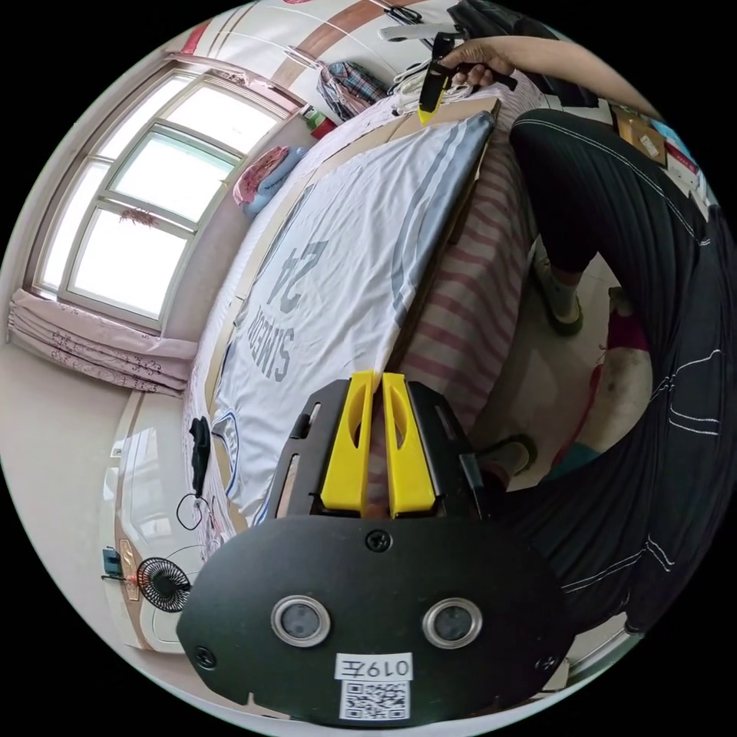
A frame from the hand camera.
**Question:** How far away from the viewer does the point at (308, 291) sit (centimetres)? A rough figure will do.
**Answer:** About 51 cm

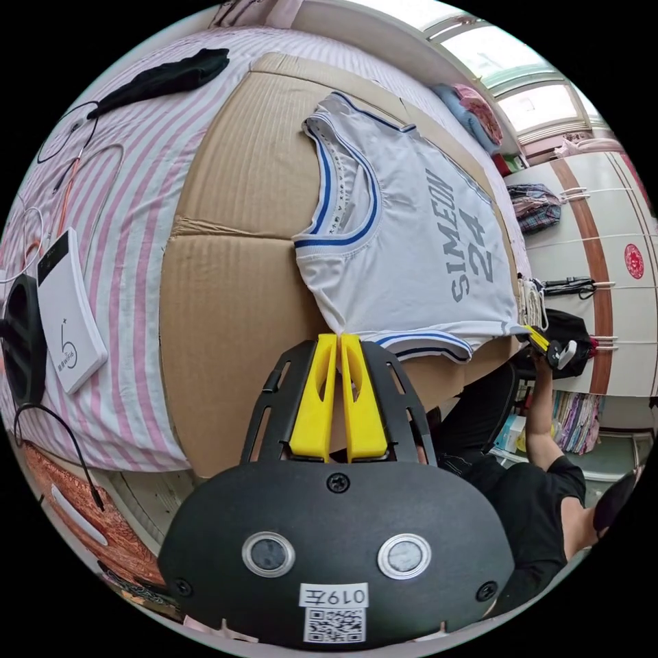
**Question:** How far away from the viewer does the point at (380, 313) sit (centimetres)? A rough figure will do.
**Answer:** About 35 cm

